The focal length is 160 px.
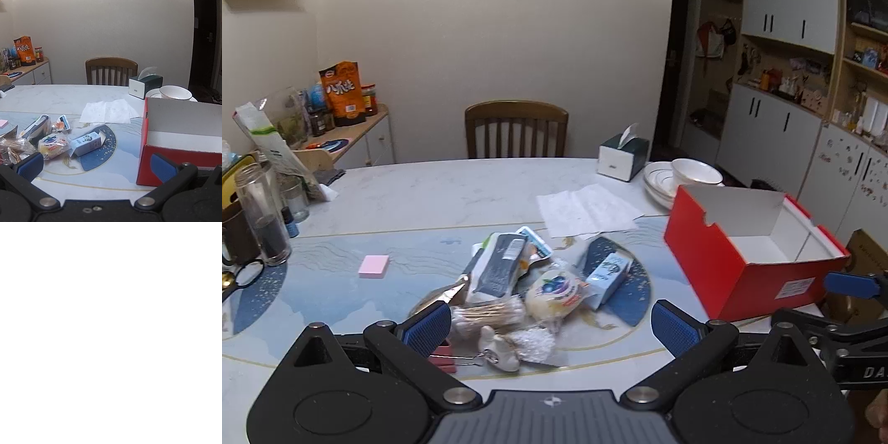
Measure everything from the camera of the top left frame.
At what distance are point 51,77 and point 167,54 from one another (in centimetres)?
109.8

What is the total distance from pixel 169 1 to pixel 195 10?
1.856m

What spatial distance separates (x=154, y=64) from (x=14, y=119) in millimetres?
1200

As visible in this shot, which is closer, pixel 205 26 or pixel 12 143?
pixel 12 143

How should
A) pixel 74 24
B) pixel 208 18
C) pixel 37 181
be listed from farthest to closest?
pixel 208 18
pixel 74 24
pixel 37 181

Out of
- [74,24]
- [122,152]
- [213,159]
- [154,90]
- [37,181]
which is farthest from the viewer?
[74,24]

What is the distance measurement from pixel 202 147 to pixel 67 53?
4.380ft

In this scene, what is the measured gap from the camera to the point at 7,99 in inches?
28.72

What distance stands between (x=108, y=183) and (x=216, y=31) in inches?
132.01

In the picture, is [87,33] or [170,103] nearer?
[170,103]

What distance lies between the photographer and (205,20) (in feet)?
7.824

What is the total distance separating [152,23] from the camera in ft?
4.005

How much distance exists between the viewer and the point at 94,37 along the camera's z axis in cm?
132.3

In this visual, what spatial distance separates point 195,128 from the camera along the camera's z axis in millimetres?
462

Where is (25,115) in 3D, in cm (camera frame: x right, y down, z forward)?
(-32.7, 1.8, 57.7)

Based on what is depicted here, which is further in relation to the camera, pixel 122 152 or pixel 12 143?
pixel 122 152

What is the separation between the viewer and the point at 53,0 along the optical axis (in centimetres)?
116.9

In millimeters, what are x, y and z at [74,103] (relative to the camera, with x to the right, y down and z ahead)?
(-146, -30, 667)

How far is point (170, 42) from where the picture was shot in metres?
1.281

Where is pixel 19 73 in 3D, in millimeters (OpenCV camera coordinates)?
(-657, -280, 1053)

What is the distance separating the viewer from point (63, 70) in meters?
1.490

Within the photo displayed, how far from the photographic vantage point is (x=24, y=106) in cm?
64.6

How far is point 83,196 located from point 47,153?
0.136 meters
